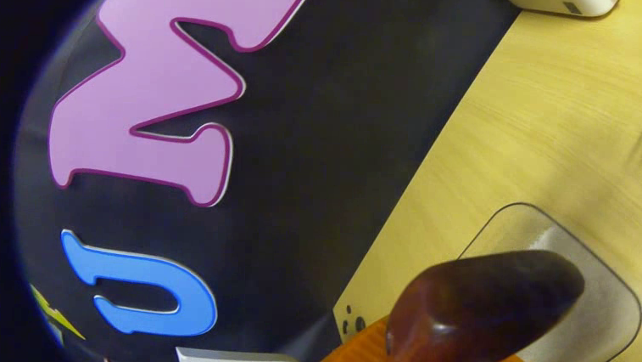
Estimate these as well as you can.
the surface at 502,185 or the surface at 254,290 in front:
The surface at 502,185.
the table at 586,98 distance from viewpoint:
7.9 inches.
est. distance the table at 586,98 to the surface at 364,272:
22.5 inches.
the surface at 477,76 vs the surface at 258,164 farther:
The surface at 477,76.
depth to the surface at 270,159:
13.8 inches.
deeper object, the surface at 364,272 vs the surface at 299,155:
The surface at 364,272.
straight-line distance the surface at 477,76 to the surface at 502,185:
9.9 inches.
